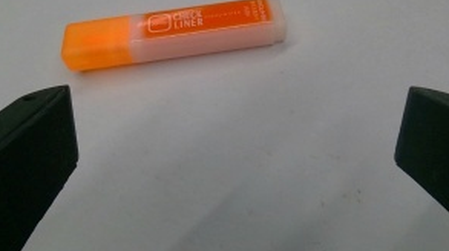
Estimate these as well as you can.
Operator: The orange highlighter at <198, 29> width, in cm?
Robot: Approximately 2.5 cm.
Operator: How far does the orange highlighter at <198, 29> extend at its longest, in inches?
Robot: Approximately 4.6 in.
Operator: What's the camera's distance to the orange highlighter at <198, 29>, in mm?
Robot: Approximately 170 mm.
